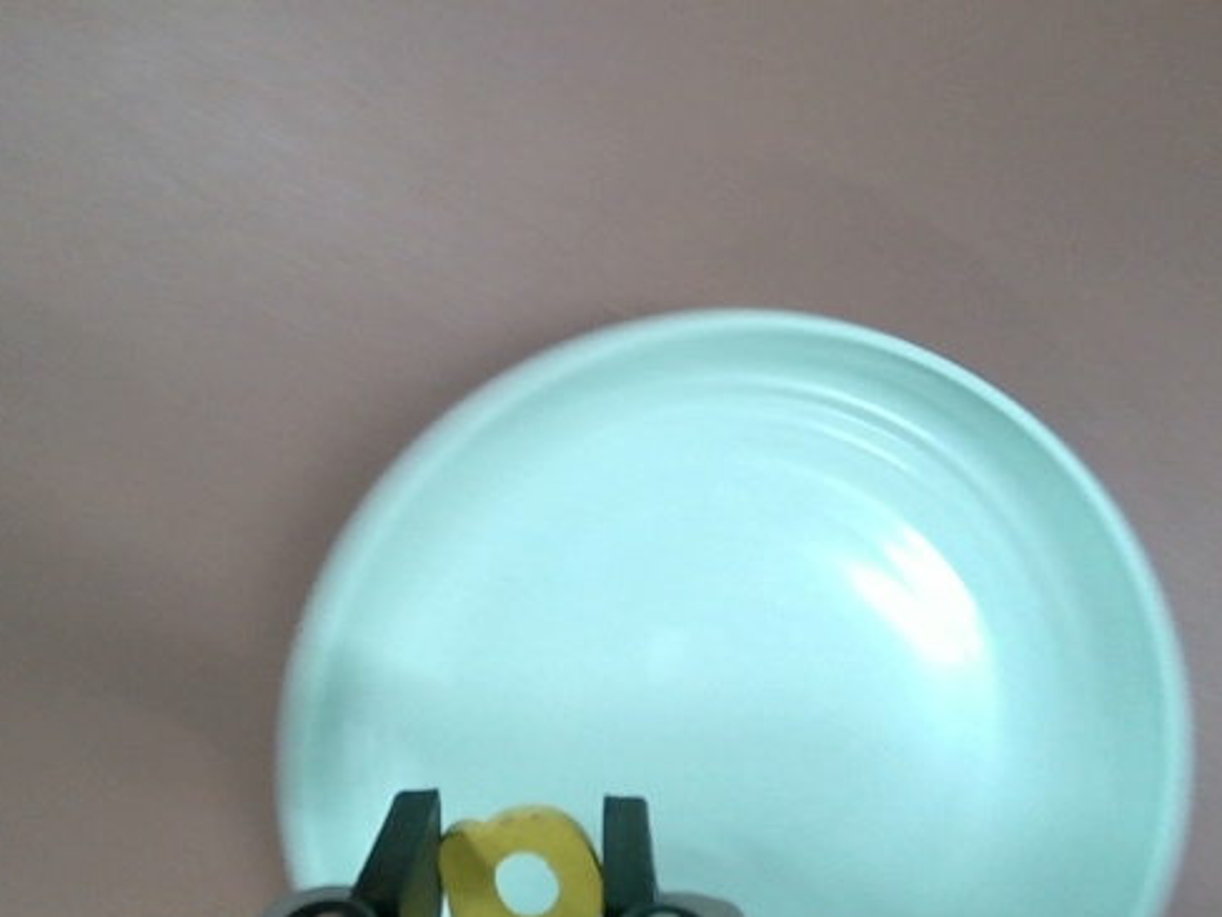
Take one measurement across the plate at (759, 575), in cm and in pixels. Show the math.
Real span ≈ 20.3 cm
Opposite edges: (336, 547), (1189, 750)
Span in pixels = √((1189 − 336)² + (750 − 547)²) = 877 px
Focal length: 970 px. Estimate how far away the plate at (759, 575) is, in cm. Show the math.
Depth = focal length × real span / span in pixels = 970 × 20.3 / 877 = 22.5 cm
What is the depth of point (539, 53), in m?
0.232
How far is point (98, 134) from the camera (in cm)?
22.7
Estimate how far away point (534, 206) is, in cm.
23.3
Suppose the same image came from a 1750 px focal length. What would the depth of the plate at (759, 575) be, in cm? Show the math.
Depth = focal length × real span / span in pixels = 1750 × 20.3 / 877 = 40.5 cm
